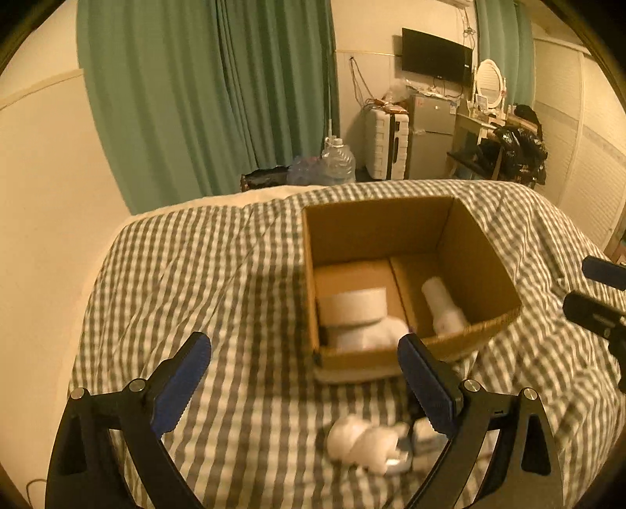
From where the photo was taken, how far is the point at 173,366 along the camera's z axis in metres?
0.078

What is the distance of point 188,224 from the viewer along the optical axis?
40.3 centimetres

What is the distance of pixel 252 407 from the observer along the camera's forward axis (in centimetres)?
20.9

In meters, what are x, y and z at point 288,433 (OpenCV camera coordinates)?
(-0.014, 0.157, 0.191)

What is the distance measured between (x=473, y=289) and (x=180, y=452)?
0.376 metres

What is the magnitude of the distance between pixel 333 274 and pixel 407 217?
0.137m

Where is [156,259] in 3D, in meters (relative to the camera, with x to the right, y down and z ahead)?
(-0.237, -0.015, 0.339)

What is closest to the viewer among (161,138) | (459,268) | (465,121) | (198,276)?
(459,268)

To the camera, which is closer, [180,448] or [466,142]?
[180,448]

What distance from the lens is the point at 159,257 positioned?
0.341 m

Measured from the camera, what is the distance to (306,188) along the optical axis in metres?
0.645

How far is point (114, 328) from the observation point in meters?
0.271

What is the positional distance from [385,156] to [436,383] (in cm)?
191.2

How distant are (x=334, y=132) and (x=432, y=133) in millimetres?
887

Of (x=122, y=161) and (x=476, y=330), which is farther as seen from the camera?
(x=122, y=161)

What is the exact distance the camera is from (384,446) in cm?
15.8

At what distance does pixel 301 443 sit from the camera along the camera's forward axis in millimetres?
186
